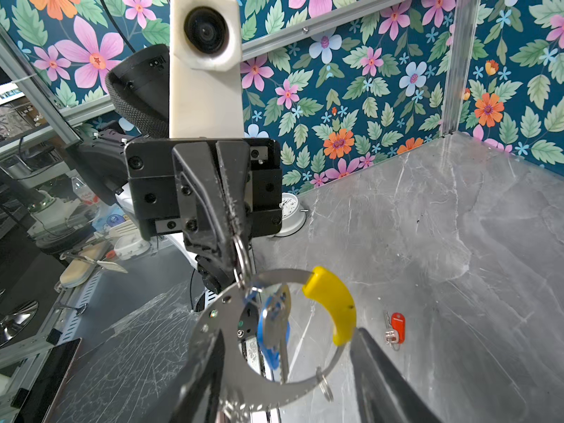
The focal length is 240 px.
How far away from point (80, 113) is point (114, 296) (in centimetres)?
42.7

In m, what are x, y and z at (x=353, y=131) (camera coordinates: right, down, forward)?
(0.227, -0.238, 0.740)

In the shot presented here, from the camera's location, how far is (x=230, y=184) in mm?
118

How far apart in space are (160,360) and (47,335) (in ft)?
1.083

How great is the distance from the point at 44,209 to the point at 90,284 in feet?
1.862

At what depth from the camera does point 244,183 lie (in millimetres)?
123

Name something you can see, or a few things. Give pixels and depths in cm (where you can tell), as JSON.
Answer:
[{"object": "blue-tagged key", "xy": [270, 330]}, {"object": "keyring", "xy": [225, 351]}, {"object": "red-tagged key", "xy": [397, 326], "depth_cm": 39.9}]

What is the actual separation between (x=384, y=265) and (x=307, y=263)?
16.2 centimetres

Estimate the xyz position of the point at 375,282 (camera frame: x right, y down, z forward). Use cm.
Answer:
(18.5, 13.0, 46.8)

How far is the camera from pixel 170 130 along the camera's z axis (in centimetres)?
16.0

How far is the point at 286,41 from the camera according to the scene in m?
0.546

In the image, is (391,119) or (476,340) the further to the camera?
(391,119)

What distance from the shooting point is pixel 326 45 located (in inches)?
23.33

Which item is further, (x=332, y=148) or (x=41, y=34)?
(x=332, y=148)

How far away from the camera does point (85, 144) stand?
1.229 feet

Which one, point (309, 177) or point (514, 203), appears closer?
point (514, 203)

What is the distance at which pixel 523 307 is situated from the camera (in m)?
0.368

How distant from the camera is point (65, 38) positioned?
481 millimetres
